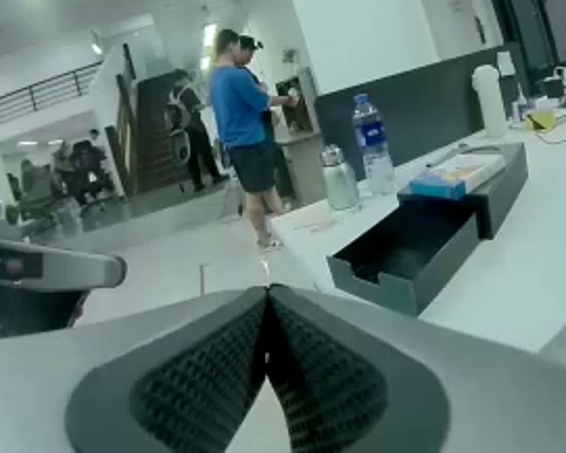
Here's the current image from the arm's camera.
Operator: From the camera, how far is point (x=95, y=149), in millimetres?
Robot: 3544 mm
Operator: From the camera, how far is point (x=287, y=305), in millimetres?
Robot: 109 mm
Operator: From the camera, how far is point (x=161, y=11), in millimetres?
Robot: 3102 mm
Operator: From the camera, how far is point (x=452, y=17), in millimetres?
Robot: 2804 mm
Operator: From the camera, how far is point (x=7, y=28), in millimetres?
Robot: 2409 mm
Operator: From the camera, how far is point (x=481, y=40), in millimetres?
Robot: 2986 mm
